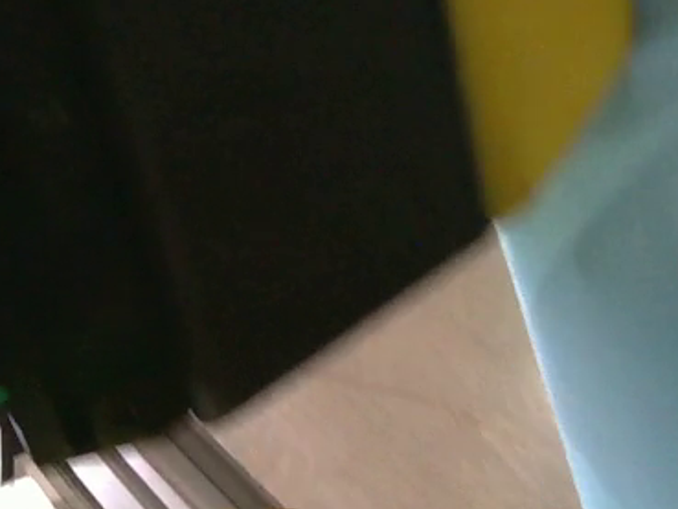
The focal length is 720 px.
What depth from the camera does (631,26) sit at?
9.5 centimetres

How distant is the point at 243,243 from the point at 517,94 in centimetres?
3.0

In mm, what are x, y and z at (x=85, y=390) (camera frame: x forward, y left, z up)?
(76, 28, -15)

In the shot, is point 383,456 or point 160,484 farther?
point 160,484

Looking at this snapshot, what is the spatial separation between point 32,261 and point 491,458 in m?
0.09

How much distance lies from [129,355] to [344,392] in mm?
76

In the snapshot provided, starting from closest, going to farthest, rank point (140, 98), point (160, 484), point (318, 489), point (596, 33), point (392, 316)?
1. point (140, 98)
2. point (596, 33)
3. point (392, 316)
4. point (318, 489)
5. point (160, 484)

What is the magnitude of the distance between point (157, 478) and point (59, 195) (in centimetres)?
15.6

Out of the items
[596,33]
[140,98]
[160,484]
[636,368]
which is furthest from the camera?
[160,484]

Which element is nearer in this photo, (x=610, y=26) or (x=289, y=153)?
(x=289, y=153)

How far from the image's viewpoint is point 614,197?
0.339 feet

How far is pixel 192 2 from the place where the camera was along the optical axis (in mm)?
62

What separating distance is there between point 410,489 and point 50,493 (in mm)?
172

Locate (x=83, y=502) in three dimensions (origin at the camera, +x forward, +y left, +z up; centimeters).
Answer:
(24.0, 8.9, -8.7)

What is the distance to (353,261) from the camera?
0.07m

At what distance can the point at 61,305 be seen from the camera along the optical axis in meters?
0.07

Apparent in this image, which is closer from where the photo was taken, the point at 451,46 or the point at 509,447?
the point at 451,46

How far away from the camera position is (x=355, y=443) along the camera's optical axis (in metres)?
0.15

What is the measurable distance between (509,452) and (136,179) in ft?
0.27

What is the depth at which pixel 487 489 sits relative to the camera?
12.7 centimetres

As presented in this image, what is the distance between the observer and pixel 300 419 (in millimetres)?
156

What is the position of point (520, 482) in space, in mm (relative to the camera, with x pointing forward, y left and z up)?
(123, -30, -38)

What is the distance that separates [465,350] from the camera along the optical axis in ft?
0.41
